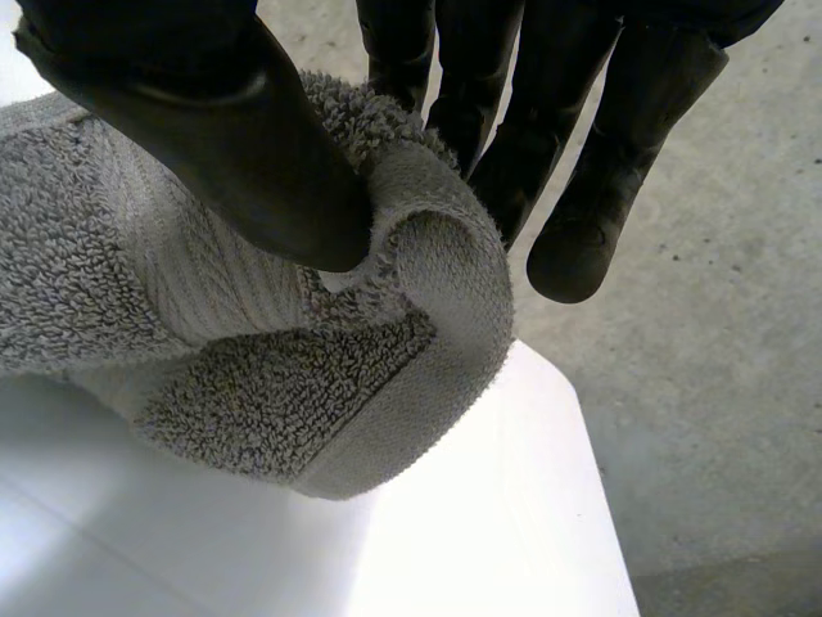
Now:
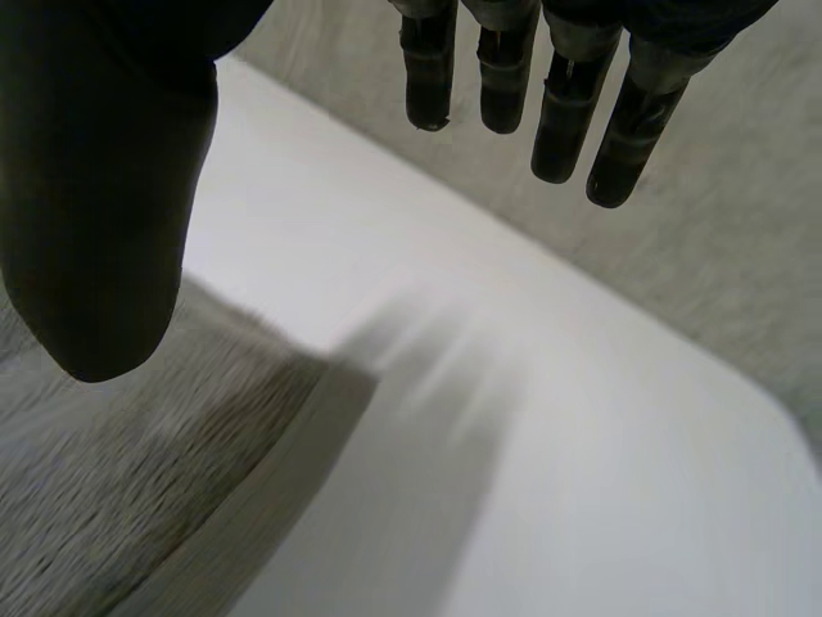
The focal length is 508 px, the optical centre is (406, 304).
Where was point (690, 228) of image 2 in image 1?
[513, 249]
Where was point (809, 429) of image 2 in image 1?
[587, 398]
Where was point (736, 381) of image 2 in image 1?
[540, 362]
